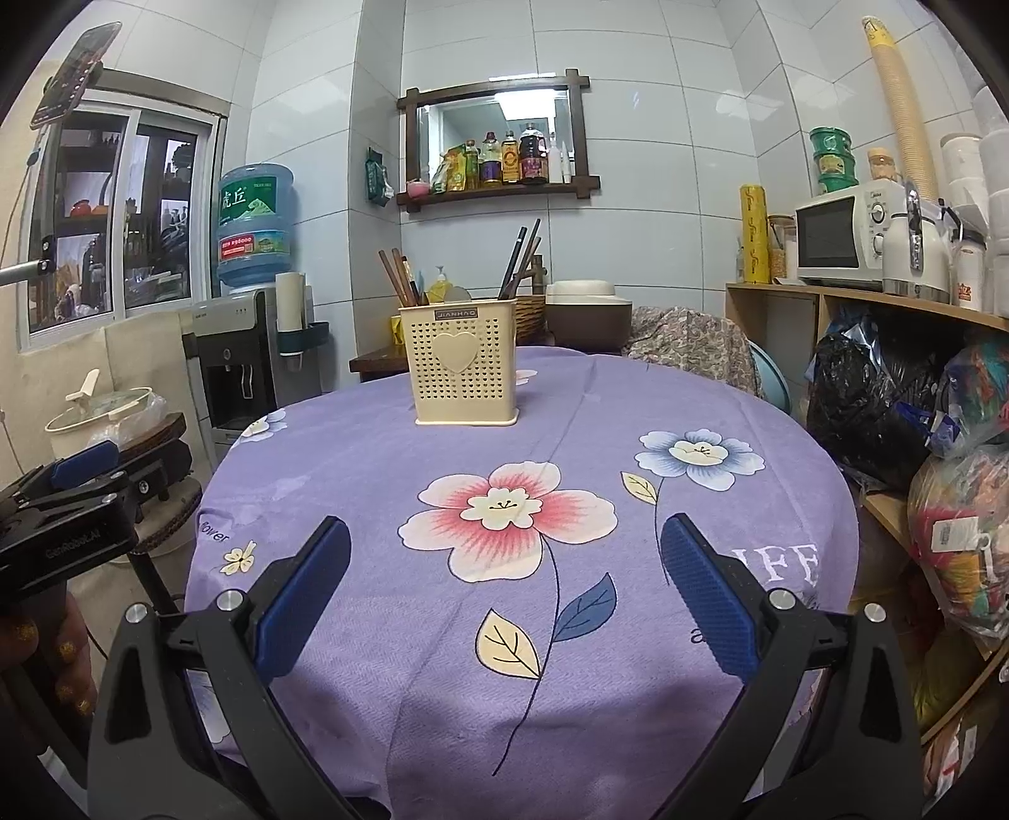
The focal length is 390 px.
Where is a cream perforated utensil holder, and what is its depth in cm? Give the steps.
Pixel: (460, 345)
Opposite edges: (408, 364), (514, 362)
Span in pixels = √((514 - 408)² + (364 - 362)²) = 106 px
Physical span ≈ 13.3 cm
Distance = focal length · physical span / span in pixels = 390 · 13.3 / 106 = 48.9 cm
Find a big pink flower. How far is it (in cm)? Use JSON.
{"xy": [492, 522], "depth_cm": 28.9}
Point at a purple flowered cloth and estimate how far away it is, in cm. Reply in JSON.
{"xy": [506, 656], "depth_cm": 16.7}
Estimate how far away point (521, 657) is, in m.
0.166
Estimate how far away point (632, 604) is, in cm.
19.3
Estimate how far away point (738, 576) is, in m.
0.072
